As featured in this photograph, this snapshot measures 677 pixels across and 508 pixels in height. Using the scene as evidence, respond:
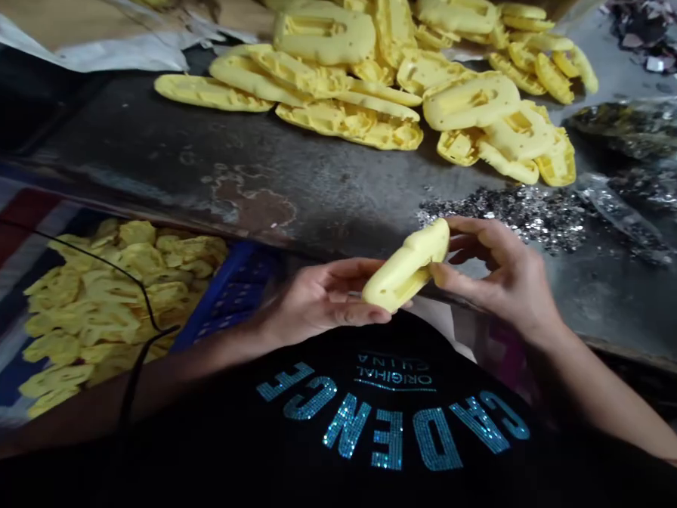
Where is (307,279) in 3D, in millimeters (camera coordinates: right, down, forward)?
(-23, 27, 201)

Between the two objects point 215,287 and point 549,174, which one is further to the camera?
point 215,287

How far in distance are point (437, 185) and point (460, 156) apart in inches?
2.25

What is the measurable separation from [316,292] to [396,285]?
65 mm

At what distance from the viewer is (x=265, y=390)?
0.574ft

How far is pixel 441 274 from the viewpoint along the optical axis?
185mm

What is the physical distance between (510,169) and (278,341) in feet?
1.257

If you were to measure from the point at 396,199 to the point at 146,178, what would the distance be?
10.91 inches

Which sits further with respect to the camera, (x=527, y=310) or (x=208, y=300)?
(x=208, y=300)

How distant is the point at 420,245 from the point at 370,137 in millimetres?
243

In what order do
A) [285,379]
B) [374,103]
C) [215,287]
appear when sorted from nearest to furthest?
[285,379] < [374,103] < [215,287]

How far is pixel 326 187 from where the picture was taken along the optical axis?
12.01 inches

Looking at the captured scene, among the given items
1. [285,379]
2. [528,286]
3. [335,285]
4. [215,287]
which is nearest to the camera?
[528,286]

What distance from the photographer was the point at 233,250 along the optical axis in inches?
21.00

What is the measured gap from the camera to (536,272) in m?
0.160

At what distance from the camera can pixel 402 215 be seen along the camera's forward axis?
11.91 inches

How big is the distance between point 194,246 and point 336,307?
708 mm

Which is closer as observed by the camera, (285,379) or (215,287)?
(285,379)

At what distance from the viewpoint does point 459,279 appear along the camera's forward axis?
178 millimetres

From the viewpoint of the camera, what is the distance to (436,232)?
18.6 centimetres

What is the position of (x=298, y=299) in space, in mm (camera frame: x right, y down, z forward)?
(-29, 46, 196)

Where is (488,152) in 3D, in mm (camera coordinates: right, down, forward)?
(199, -178, 294)

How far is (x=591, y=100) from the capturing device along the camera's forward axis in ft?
1.243
